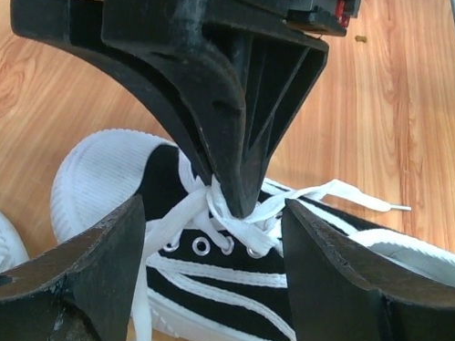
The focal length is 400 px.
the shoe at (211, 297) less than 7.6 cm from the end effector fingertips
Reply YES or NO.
YES
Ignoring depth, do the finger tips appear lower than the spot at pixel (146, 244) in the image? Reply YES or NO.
NO
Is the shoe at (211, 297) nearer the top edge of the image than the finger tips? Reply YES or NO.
NO
